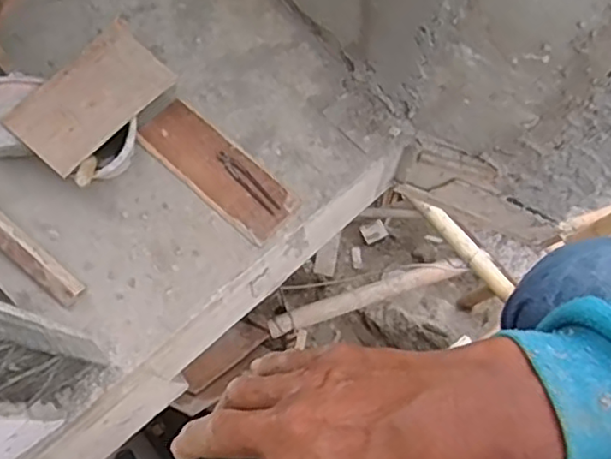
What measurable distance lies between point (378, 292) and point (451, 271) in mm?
319

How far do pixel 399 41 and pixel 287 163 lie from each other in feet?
1.435

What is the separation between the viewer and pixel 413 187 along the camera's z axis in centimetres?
186.2

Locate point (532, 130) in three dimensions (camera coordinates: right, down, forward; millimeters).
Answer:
(492, -214, 1390)

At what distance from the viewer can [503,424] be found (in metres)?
0.237

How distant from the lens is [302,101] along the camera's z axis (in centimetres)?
168.4

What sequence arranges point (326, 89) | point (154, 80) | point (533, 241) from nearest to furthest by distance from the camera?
1. point (154, 80)
2. point (326, 89)
3. point (533, 241)

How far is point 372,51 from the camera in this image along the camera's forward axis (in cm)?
150.5

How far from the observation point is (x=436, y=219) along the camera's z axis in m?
2.500

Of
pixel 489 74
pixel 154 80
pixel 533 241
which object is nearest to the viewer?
pixel 489 74

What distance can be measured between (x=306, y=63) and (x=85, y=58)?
55.8 cm

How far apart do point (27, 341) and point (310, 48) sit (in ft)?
3.360

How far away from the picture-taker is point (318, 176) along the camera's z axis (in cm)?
164.2

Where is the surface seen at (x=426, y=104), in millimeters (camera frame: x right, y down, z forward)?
(283, -293, 1498)

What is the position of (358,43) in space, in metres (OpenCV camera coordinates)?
(0.125, -0.441, 1.521)

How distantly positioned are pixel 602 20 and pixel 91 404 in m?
1.326

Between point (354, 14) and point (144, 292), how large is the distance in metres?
0.821

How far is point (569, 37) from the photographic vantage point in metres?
1.068

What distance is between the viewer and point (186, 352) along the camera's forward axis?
66.78 inches

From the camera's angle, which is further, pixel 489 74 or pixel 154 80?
pixel 154 80

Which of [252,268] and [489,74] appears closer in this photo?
[489,74]

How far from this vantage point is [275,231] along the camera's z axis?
159.7cm
